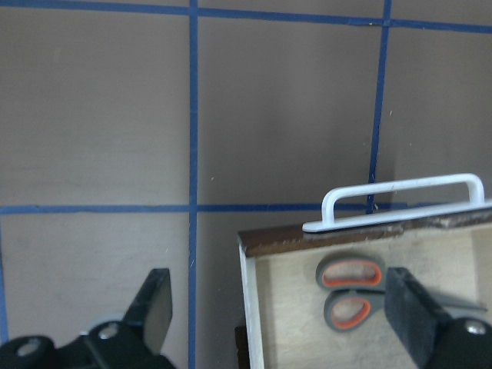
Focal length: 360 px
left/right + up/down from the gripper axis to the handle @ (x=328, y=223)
55 millimetres to the right and 34 millimetres down
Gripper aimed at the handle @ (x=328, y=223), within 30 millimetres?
Nope
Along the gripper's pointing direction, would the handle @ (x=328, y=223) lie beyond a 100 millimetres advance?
Yep
